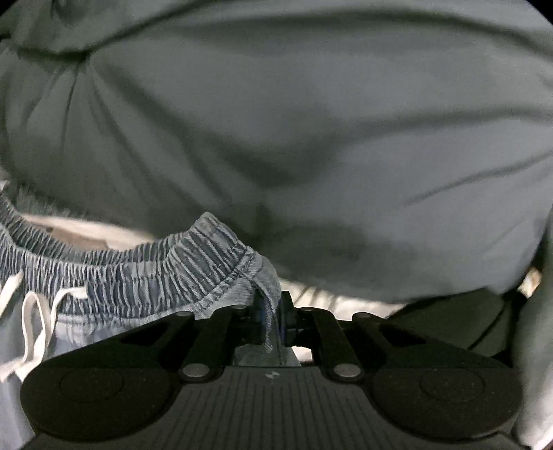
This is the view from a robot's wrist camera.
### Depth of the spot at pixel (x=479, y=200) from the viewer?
around 5.0 inches

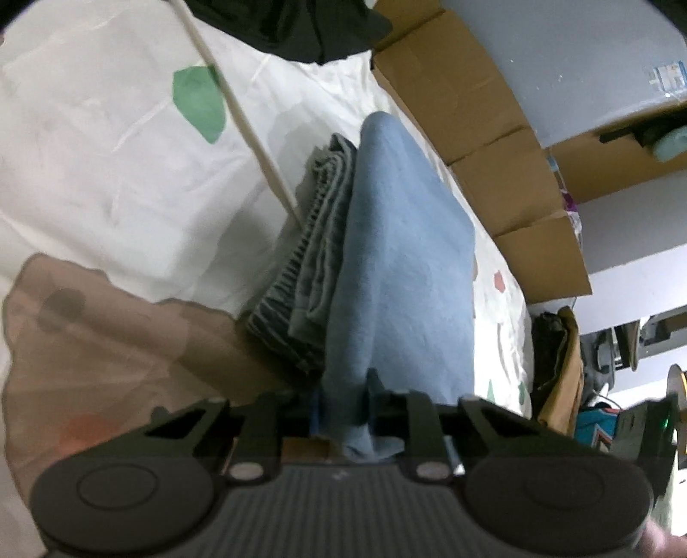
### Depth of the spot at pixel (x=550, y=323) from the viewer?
around 30.2 inches

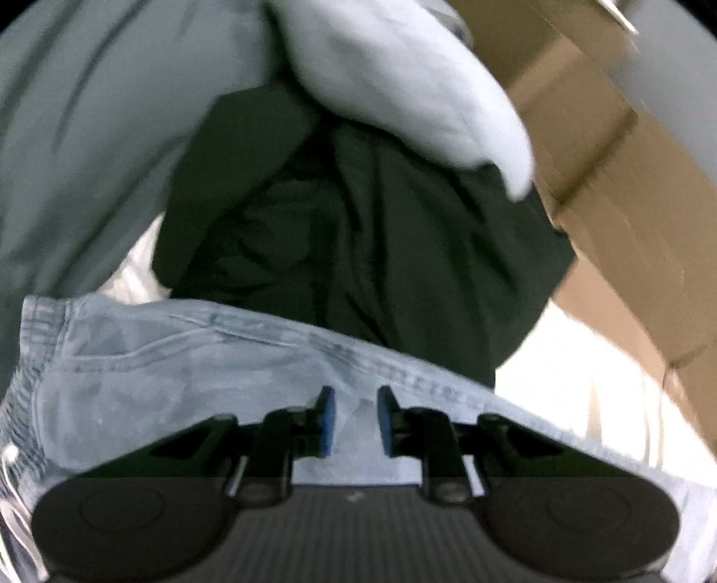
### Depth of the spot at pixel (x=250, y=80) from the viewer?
around 8.1 inches

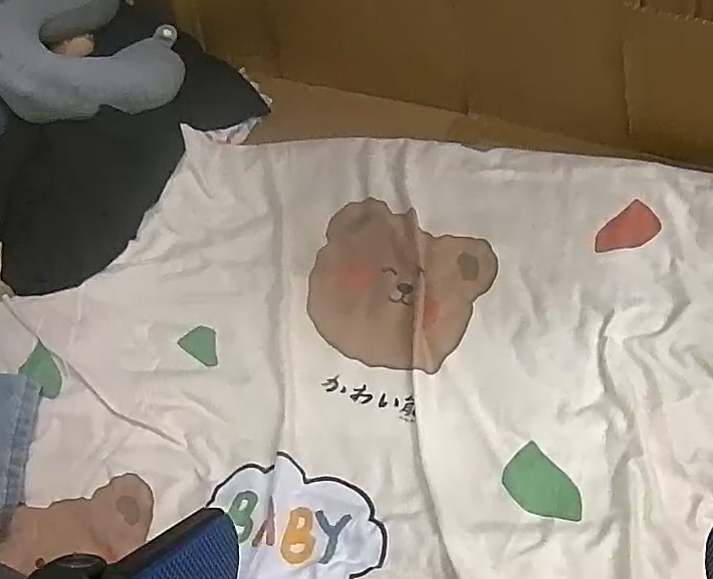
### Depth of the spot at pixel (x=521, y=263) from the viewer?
around 29.6 inches

